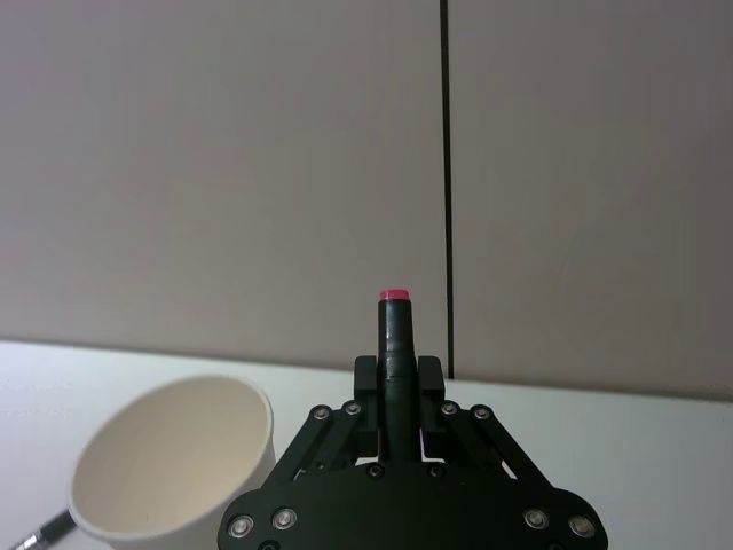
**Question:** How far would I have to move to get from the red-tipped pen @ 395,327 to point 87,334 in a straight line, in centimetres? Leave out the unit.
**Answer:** 41.5

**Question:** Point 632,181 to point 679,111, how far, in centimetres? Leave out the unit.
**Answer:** 4.2

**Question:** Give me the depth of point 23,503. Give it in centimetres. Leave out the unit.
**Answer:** 31.2

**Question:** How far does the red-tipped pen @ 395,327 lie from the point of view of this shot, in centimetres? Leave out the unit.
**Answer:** 17.2

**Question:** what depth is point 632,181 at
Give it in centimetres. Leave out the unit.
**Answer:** 26.3

